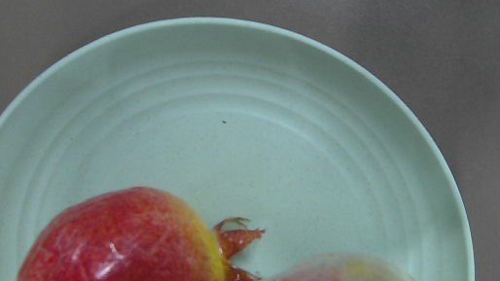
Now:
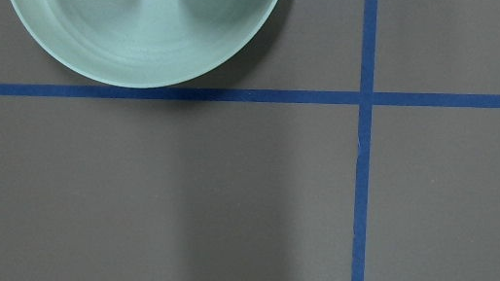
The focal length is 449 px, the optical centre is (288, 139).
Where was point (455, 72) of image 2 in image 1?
out of view
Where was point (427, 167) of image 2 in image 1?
out of view
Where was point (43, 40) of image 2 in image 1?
out of view
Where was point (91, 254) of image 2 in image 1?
out of view
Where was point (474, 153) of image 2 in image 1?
out of view
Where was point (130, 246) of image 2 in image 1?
out of view
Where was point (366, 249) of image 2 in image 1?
out of view
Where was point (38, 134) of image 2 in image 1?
out of view
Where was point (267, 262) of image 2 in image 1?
out of view
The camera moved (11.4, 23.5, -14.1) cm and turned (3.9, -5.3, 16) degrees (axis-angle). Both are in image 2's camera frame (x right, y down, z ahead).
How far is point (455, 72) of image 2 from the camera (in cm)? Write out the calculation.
Same point in image 1: out of view, so can't triangulate
Estimated depth ≈ 34.6 cm
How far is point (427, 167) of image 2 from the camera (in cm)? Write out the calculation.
Same point in image 1: out of view, so can't triangulate
Estimated depth ≈ 35.1 cm
